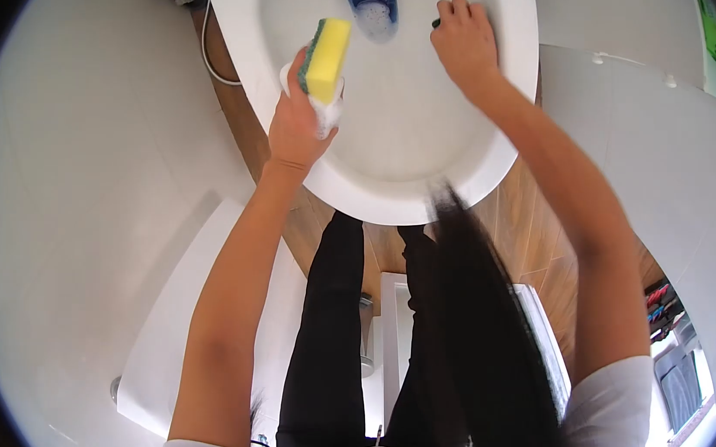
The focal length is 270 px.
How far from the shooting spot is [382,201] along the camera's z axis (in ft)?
1.19

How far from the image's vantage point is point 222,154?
1.971 feet

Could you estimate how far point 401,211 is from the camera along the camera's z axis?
0.37 m

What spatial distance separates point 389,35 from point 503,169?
294 mm

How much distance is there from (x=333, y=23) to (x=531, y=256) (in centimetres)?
108.0

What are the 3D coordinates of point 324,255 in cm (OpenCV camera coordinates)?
(-7.2, 7.0, 57.3)

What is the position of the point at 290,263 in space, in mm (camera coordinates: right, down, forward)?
(-250, 147, 951)

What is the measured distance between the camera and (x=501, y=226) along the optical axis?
0.83 m

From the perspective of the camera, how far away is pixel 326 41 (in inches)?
7.27

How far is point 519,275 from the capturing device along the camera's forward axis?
97.6 cm

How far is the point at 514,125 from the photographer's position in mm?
208

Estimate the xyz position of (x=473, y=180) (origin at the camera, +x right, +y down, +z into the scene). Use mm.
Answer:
(154, -57, 325)

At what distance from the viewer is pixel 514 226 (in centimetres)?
83.0

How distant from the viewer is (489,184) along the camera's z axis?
32.5cm
